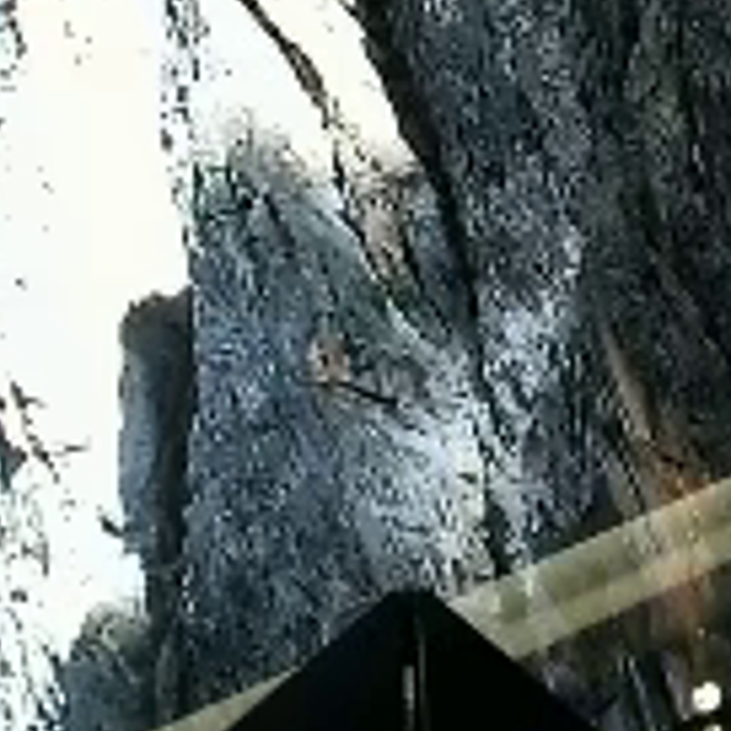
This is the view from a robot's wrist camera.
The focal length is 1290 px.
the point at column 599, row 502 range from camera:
481 millimetres
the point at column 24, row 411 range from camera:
414 millimetres
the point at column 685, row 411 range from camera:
490 millimetres
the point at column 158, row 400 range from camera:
427 millimetres
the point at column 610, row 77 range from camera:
470 millimetres
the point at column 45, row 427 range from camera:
416 millimetres
